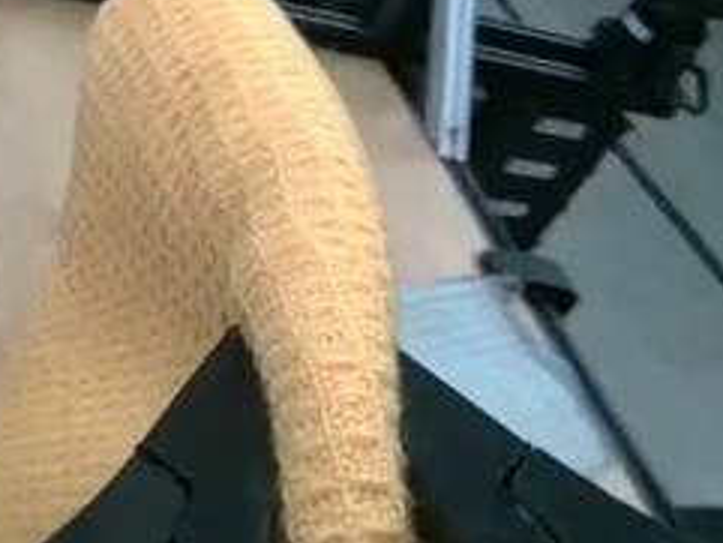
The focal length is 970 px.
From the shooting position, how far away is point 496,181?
82.0cm

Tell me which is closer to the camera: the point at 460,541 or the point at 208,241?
the point at 460,541

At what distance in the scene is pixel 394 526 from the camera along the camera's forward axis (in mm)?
76

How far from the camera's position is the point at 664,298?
234.3 cm

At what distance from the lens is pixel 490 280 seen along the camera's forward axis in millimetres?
538

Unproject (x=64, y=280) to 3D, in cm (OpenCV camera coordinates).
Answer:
(-4.5, 0.2, 14.4)

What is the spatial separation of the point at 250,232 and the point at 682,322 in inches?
91.38

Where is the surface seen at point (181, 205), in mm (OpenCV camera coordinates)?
(-23, -8, 122)

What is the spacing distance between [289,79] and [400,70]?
588mm

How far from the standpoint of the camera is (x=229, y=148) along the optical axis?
0.115 meters

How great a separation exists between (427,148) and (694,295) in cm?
191.8

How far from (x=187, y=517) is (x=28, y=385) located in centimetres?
8.3

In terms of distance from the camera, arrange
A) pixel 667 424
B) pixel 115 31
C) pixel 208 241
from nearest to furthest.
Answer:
1. pixel 208 241
2. pixel 115 31
3. pixel 667 424

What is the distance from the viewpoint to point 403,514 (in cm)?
7.5

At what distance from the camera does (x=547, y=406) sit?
18.24 inches

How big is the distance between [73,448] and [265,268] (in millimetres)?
50

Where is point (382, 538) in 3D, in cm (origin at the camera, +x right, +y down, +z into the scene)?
(0.1, 2.0, 7.5)

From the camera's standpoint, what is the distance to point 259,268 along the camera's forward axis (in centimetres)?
9.9

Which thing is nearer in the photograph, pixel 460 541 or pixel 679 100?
pixel 460 541

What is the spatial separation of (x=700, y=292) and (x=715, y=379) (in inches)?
12.31

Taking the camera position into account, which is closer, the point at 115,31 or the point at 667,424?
the point at 115,31

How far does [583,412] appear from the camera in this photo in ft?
1.560

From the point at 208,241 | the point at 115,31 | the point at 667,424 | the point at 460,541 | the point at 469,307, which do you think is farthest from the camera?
the point at 667,424
